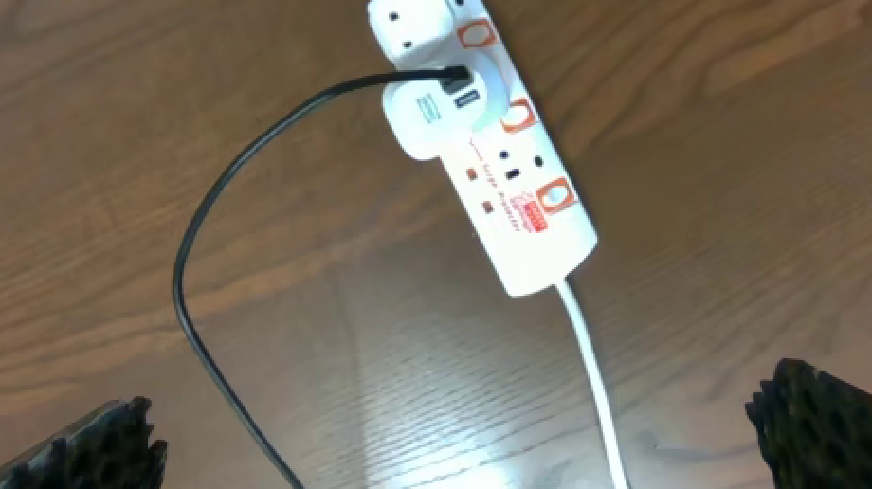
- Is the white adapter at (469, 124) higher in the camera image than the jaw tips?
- yes
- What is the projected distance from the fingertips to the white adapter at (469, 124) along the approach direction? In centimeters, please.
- 25.8 cm
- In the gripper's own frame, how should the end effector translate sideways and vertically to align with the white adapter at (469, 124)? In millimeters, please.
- 19 mm right / 29 mm down
